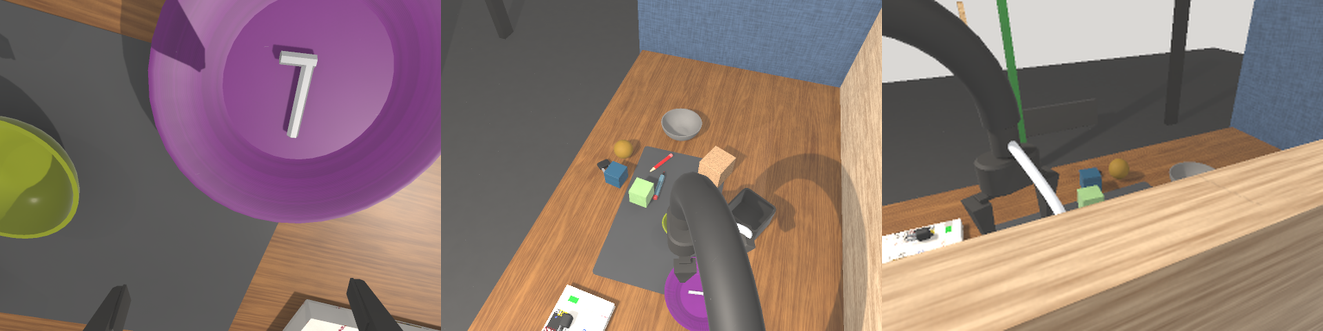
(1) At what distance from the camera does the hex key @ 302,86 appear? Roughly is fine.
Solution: Around 18 cm
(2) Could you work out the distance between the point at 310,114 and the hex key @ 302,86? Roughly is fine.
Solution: Around 2 cm
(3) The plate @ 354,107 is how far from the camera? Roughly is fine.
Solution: Around 19 cm
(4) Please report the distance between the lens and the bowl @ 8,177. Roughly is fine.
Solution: Around 22 cm
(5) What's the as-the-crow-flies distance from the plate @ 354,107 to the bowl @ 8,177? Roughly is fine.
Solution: Around 22 cm
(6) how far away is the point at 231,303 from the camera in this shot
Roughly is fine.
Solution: Around 29 cm
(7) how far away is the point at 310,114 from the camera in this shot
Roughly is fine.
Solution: Around 19 cm
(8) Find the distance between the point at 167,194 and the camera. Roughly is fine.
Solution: Around 23 cm
